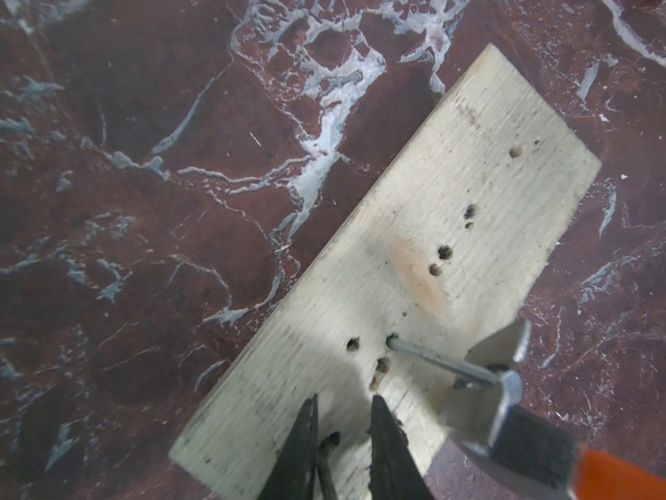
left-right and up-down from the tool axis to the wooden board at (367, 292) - 0.9 centimeters right, then 2.6 centimeters up.
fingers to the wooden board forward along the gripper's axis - 2.6 centimeters.
